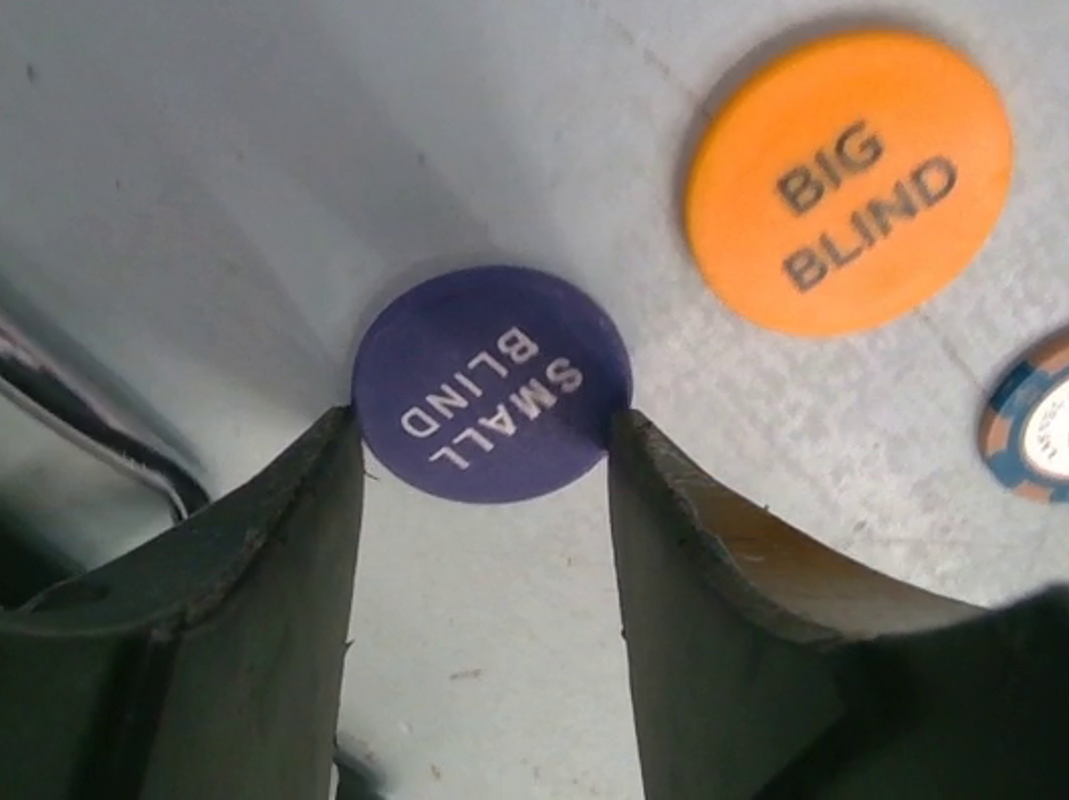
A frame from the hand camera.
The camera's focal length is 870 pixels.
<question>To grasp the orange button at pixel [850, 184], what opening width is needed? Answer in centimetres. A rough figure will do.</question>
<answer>About 5 centimetres</answer>
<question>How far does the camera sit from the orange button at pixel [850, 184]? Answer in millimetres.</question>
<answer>About 128 millimetres</answer>
